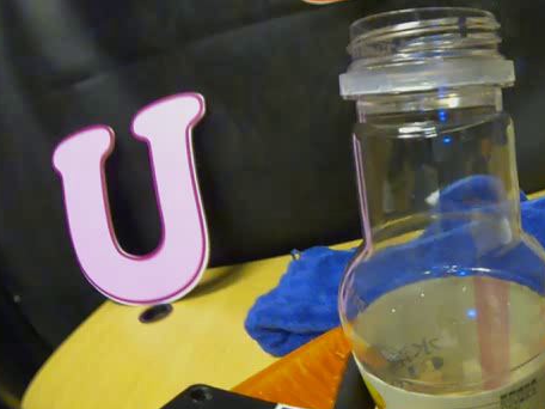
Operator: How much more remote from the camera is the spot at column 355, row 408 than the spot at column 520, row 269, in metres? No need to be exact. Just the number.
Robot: 0.02
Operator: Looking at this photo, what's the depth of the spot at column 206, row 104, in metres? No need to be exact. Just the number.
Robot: 0.54
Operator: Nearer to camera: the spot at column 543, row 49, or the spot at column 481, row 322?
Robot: spot at column 481, row 322
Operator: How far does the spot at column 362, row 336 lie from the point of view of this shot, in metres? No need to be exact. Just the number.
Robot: 0.09
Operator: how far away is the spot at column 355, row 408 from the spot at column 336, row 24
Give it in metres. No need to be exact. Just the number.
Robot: 0.48
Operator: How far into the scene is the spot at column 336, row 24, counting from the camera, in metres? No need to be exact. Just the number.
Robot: 0.44
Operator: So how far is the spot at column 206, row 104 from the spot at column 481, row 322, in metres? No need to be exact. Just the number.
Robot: 0.52
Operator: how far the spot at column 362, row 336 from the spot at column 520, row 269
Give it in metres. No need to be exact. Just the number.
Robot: 0.05
